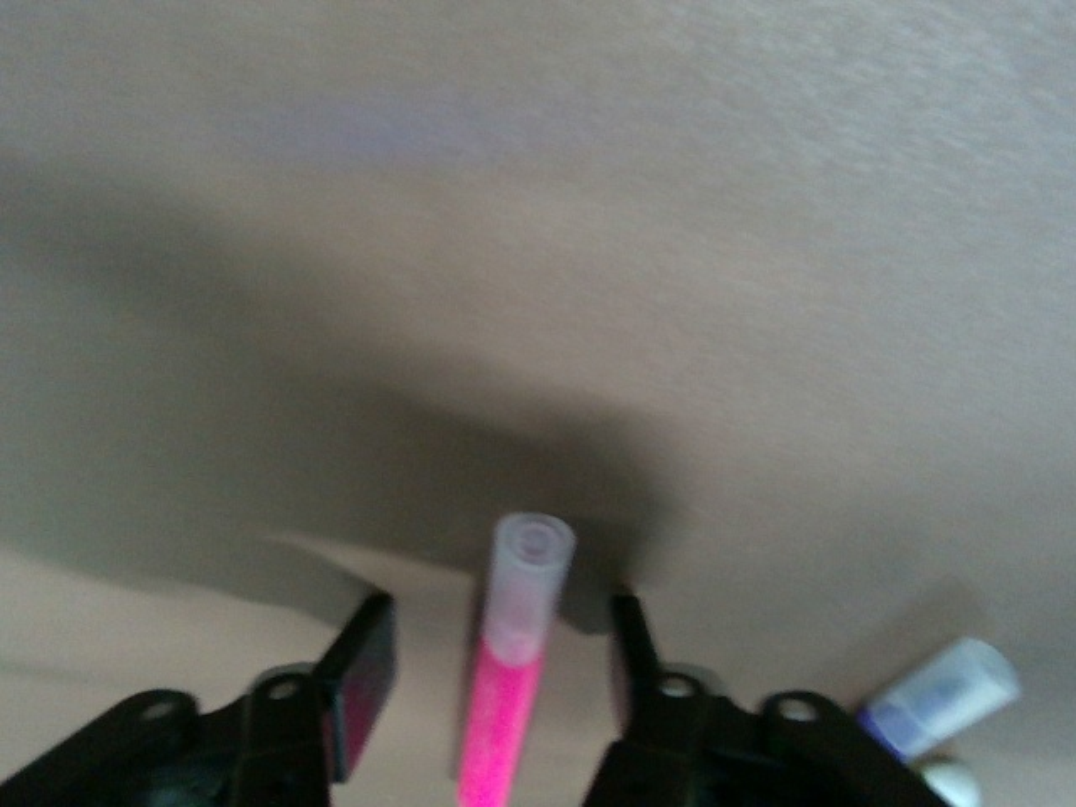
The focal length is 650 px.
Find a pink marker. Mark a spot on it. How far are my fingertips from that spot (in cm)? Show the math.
Where the fingertips would meet: at (501, 657), depth: about 16.4 cm
Pink marker: at (532, 542), depth: about 13.3 cm
Ahead = object depth - fingertip depth = 13.3 - 16.4 = -3.1 cm
Right of the fingertips: about 0.8 cm
Down from the fingertips: about -3.5 cm
Straight-line distance = sqrt(ahead^2 + right^2 + down^2) = sqrt((-3.1)^2 + 0.8^2 + (-3.5)^2) = 4.7 cm
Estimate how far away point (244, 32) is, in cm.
7.9
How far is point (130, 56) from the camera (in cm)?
8.0
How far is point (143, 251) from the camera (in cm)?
9.6
